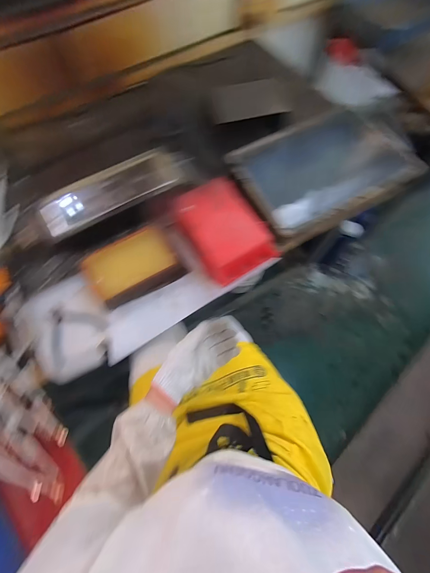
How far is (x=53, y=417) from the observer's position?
0.590 m

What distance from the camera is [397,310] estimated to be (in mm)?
1493

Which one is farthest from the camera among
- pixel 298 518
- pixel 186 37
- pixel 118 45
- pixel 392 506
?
pixel 186 37

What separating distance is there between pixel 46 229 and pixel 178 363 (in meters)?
0.472

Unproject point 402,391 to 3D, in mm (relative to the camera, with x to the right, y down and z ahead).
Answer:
(824, 463, 1133)

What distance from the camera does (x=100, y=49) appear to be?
0.809 m

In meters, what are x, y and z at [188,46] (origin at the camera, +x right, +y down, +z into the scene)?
(-0.095, -0.872, 0.934)

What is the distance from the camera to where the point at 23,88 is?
75.2cm

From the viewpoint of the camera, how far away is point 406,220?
5.319 feet

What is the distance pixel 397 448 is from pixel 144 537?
123.1 cm

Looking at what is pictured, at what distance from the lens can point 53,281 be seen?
64.2 cm

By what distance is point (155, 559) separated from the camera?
18.9 cm

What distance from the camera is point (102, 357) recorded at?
0.600 metres

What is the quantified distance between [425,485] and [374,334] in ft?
2.537

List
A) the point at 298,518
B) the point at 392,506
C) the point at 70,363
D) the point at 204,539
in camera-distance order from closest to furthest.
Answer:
the point at 204,539, the point at 298,518, the point at 70,363, the point at 392,506

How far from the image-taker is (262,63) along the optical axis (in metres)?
1.011

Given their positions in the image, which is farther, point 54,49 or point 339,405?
point 339,405

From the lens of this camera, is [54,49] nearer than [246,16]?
Yes

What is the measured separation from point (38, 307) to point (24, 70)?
68.9 cm

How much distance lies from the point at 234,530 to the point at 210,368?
0.895ft

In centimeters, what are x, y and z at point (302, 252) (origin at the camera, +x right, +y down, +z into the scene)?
(43.8, -17.0, 128.9)

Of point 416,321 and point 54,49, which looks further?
point 416,321

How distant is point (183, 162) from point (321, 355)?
1.159 m
